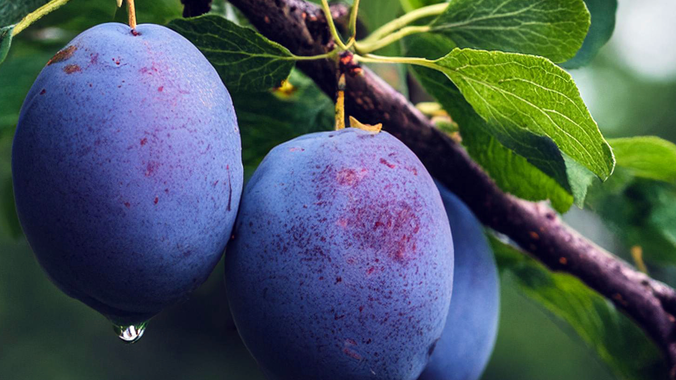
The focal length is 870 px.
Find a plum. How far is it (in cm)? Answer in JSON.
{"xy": [126, 168], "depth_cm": 14.0}
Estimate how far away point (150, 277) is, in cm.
14.4
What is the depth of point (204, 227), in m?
0.15
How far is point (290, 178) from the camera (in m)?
0.15
